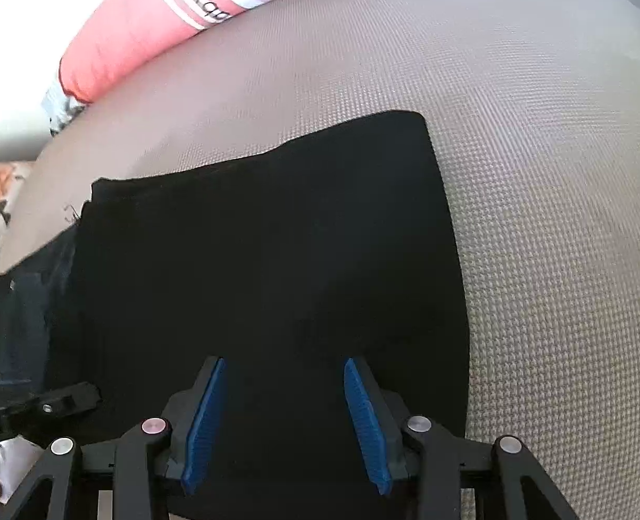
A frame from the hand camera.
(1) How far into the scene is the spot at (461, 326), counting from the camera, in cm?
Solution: 11.4 cm.
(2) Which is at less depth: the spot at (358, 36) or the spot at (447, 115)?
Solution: The spot at (447, 115).
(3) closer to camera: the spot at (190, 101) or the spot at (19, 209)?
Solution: The spot at (190, 101).
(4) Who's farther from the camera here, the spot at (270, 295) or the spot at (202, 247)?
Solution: The spot at (202, 247).
